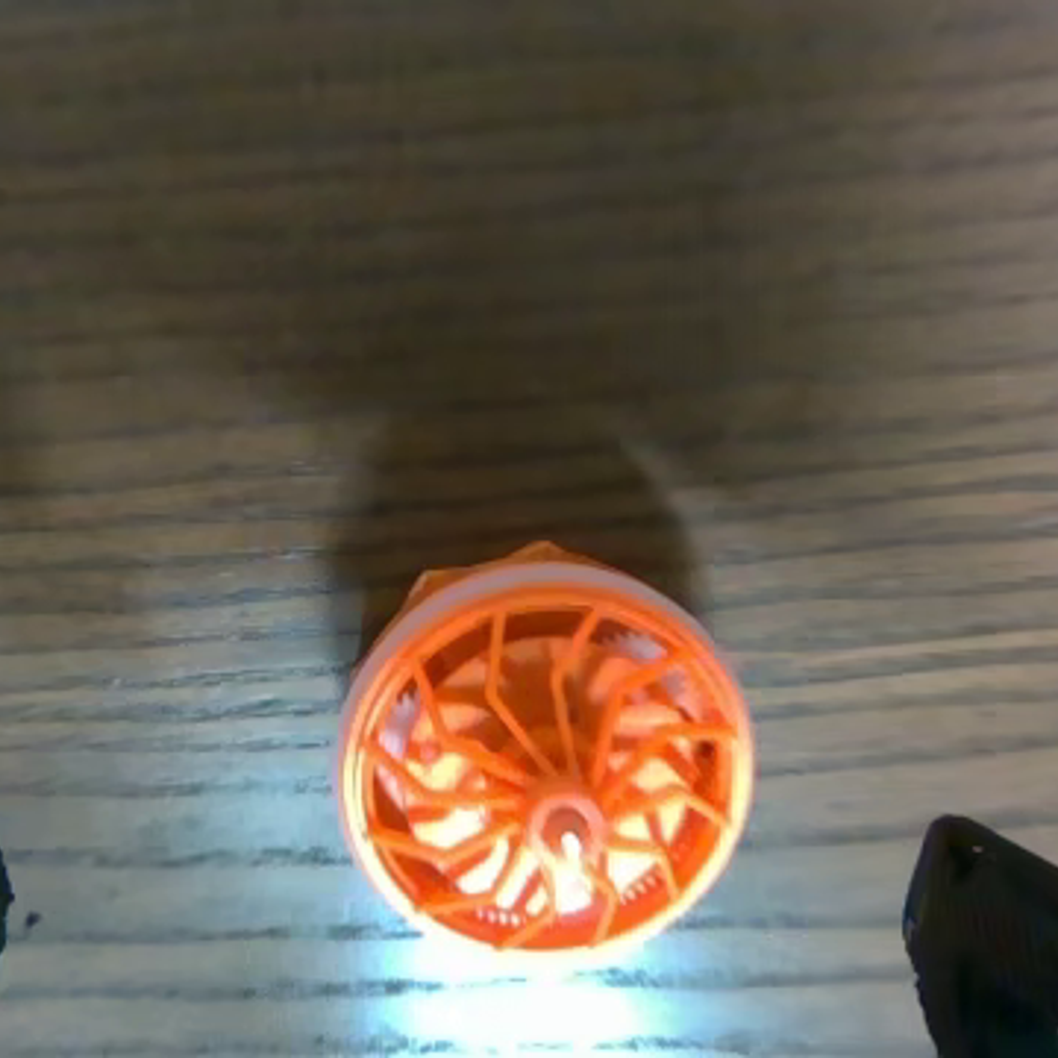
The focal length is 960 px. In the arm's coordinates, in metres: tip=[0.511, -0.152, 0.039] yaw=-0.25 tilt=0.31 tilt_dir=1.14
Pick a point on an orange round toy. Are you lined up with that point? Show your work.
Orange round toy: at (545, 736)
Where the gripper would land: (423, 790)
Error right in the image ≈ 0.015 m
Error up in the image ≈ 0.006 m
Image right, in the arm's axes = (cos(yaw), sin(yaw)) = (cos(-0.25), sin(-0.25)) = (0.969, -0.247)
Image up, in the arm's axes = (-sin(yaw), cos(yaw)) = (0.247, 0.969)
Move = error right × image right + error up × image up = 0.015 × (0.969, -0.247) + 0.006 × (0.247, 0.969) = (0.016, 0.002) m
Target = tip + move = (0.511, -0.152) + (0.016, 0.002) = (0.527, -0.150) m
Length of the move = √(0.016² + 0.002²) = 0.016 m
Lined up (within 0.02 m)? 0.016 < 0.02, so yes
